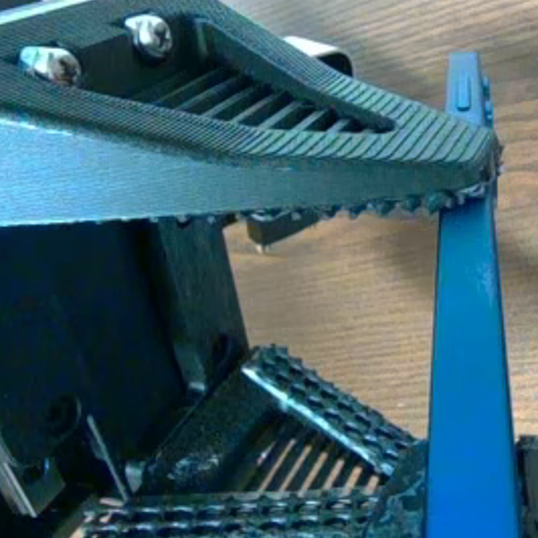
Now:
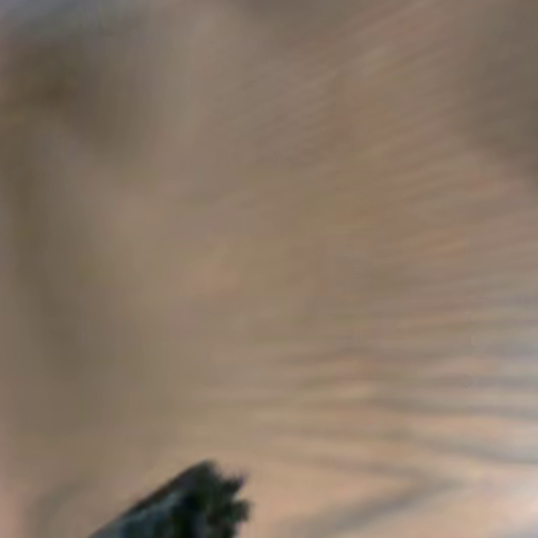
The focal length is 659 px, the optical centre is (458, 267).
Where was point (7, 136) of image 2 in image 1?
[248, 288]
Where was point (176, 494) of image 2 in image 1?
on the gripper
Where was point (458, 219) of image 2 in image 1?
out of view
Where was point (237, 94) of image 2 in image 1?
out of view
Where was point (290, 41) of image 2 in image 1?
out of view
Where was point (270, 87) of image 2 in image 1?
out of view
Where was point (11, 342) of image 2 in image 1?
hidden
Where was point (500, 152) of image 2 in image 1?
out of view
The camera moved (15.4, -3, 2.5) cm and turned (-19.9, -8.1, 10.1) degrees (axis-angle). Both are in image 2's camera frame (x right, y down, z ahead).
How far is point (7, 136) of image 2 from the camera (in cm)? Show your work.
Same point in image 1: (248, 288)
Lens distortion: too large to triangulate
Depth by eye ≈ 32.2 cm
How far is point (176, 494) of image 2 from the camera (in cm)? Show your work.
Same point in image 1: it moves with the camera, so can't triangulate
Depth by eye ≈ 8.0 cm
